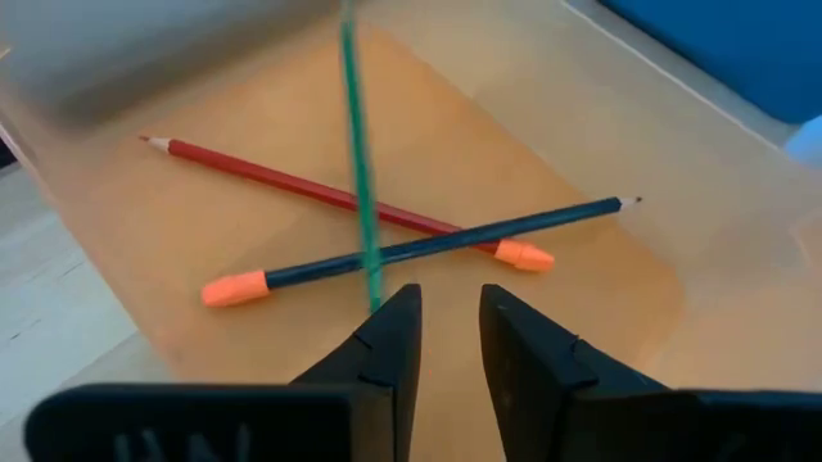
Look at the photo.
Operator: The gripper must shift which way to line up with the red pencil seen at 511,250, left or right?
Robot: right
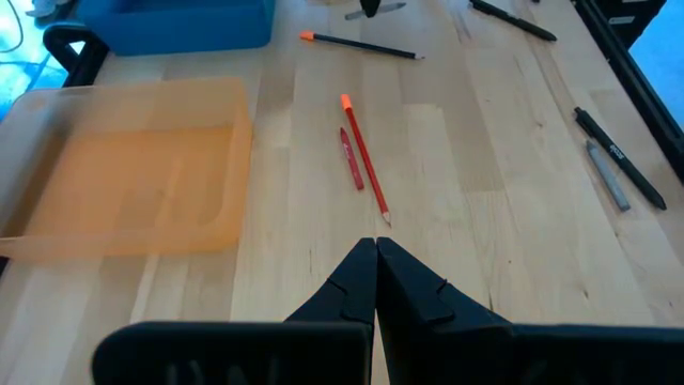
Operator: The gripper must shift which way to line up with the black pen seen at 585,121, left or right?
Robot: right
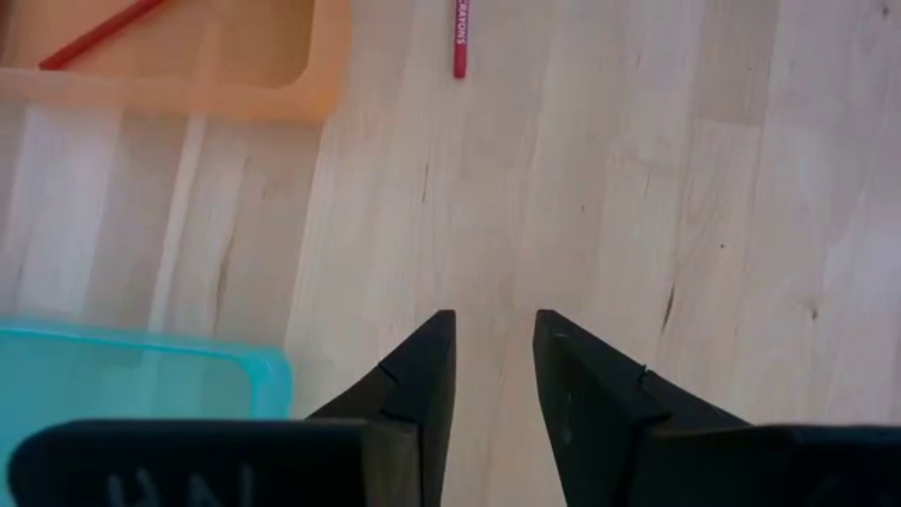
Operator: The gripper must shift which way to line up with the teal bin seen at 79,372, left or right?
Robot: left
